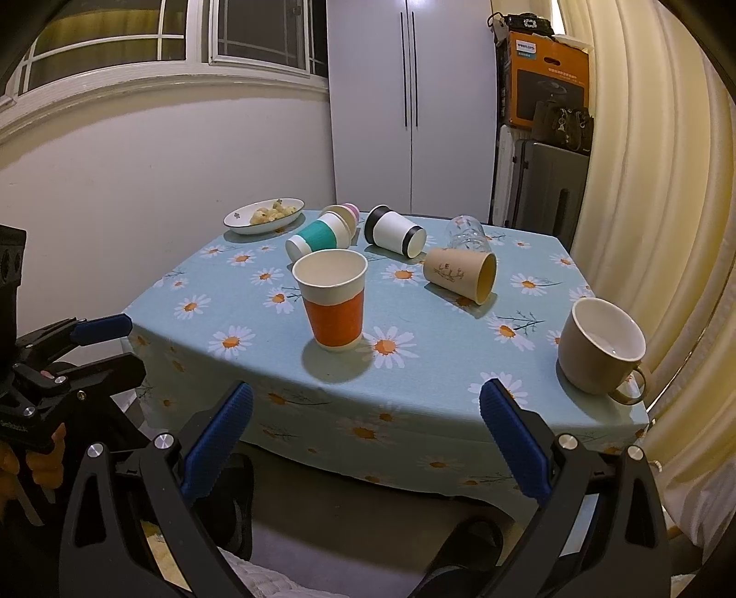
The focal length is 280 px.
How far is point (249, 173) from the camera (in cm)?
101.2
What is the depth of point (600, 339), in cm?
24.9
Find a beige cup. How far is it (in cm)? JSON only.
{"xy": [466, 273], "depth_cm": 33.3}
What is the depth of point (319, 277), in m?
0.296
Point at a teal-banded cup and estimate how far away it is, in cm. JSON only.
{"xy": [328, 231], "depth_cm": 44.2}
